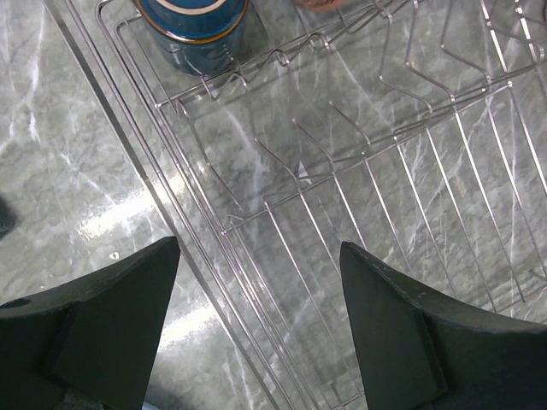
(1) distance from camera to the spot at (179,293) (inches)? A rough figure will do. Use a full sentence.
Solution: The distance from the camera to the spot at (179,293) comes out to 12 inches.
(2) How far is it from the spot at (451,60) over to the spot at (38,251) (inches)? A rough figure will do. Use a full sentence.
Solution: Taking depth into account, the spot at (451,60) and the spot at (38,251) are 16 inches apart.
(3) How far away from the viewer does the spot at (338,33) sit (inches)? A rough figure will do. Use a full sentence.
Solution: In camera coordinates, the spot at (338,33) has a depth of 11 inches.
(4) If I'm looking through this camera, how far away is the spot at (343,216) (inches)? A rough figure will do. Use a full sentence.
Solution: From the viewpoint of this photo, the spot at (343,216) is 12 inches away.
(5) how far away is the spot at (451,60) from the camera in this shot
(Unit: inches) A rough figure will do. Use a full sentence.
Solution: Relative to the camera, the spot at (451,60) sits at a depth of 12 inches.
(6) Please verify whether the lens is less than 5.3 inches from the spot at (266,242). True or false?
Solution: False.
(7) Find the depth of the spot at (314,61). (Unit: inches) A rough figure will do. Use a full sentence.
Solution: From the lens, the spot at (314,61) is about 11 inches away.
